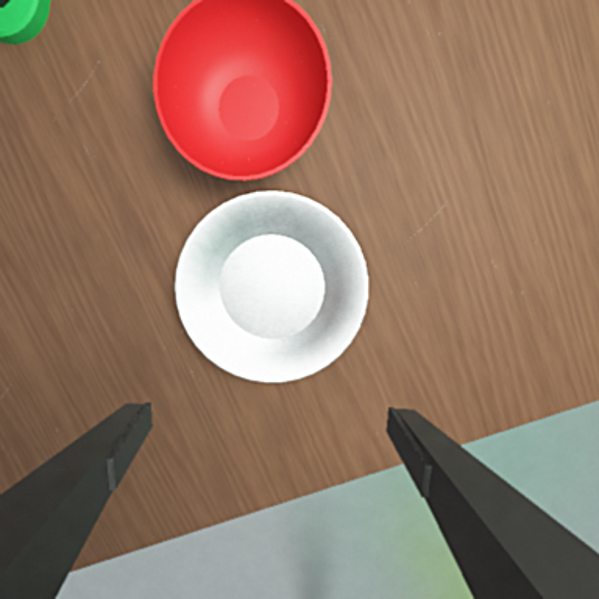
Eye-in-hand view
The bowl at (242, 85) lies to the gripper's left.
For alignment with the spot at pixel (102, 195), the direction of travel is left.
Counting only the direction the gripper points, the bowl at (242, 85) is ahead of the jaw tips by 11.4 inches.
The alignment correction needed for the spot at pixel (392, 454) in the gripper's own frame is 5.9 inches to the right and 8.2 inches down.
For the TCP to aim directly at the spot at pixel (406, 75), the required in-plane correction is 5.4 inches to the right and 8.5 inches up.
Only counting the approach direction, the plate at (272, 287) is forward of the fingertip plane by 11.0 inches.
Along the tool axis, the spot at pixel (406, 75) sits beyond the tool tip by 11.2 inches.
